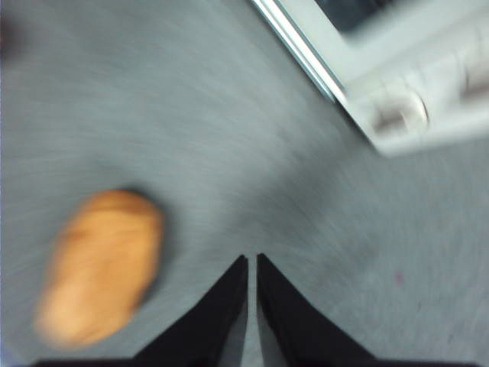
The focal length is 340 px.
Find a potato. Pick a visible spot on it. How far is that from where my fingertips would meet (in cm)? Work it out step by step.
Where the fingertips would meet: at (253, 265), depth ≈ 12.3 cm
Potato: at (102, 269), depth ≈ 20.5 cm
Forward = object depth − fingertip depth = 20.5 − 12.3 = 8.2 cm
Right of the fingertips ≈ -8.8 cm
Down from the fingertips ≈ 2.2 cm
Distance = √(forward² + right² + down²) = √(8.2² + (-8.8)² + 2.2²) = 12.2 cm
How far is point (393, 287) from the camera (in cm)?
33.3
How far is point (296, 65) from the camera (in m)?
0.32
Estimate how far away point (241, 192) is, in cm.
29.1
